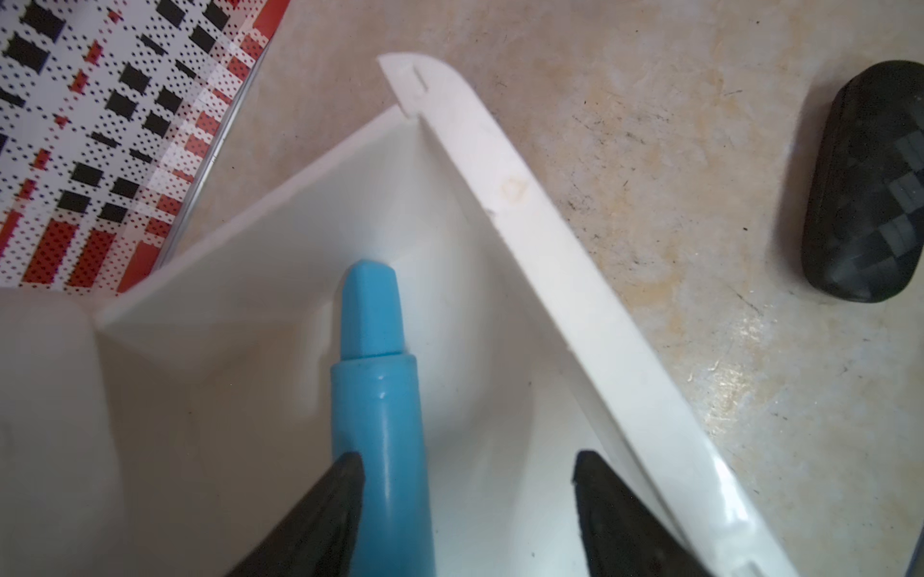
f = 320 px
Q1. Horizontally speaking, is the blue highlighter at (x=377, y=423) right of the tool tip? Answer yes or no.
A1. No

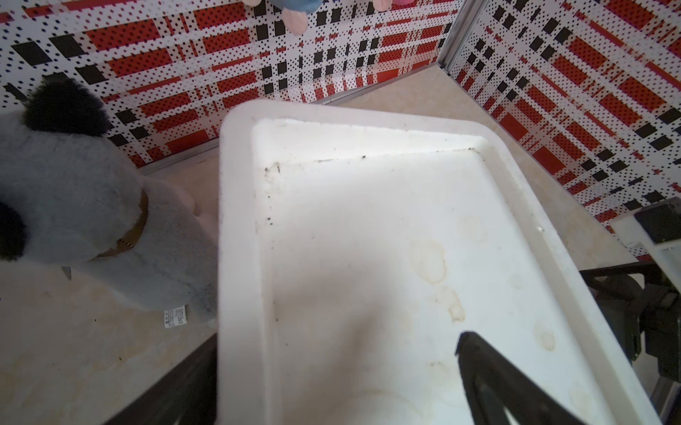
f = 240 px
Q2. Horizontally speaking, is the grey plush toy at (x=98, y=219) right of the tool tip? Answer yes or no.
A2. No

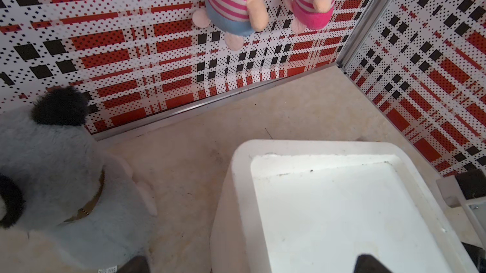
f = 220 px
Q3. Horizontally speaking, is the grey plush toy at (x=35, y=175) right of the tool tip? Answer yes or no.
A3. No

